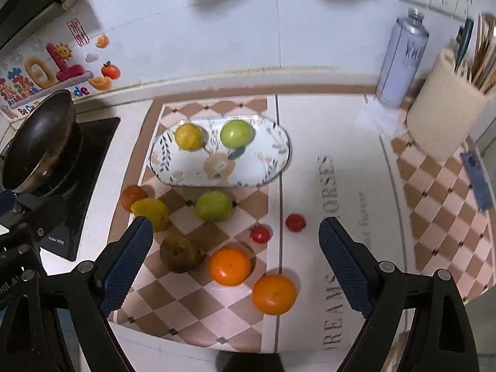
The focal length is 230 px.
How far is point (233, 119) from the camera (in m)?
0.428
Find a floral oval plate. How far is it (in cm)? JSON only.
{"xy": [214, 166], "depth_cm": 43.8}
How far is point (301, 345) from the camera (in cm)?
24.8
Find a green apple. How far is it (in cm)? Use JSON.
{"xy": [237, 133], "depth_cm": 41.6}
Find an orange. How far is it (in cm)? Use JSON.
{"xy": [274, 291], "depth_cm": 26.8}
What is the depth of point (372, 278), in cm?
6.1
